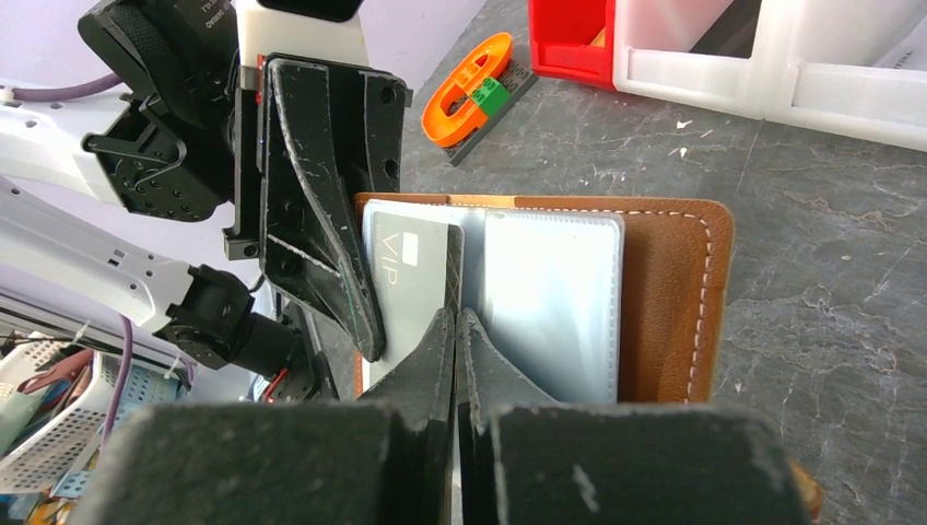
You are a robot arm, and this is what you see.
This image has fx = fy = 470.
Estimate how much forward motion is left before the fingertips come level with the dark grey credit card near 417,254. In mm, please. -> 27 millimetres
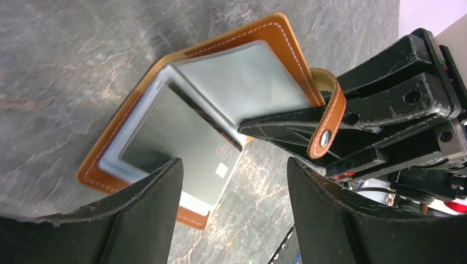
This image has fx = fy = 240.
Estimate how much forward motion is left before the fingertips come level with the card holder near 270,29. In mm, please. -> 25 millimetres
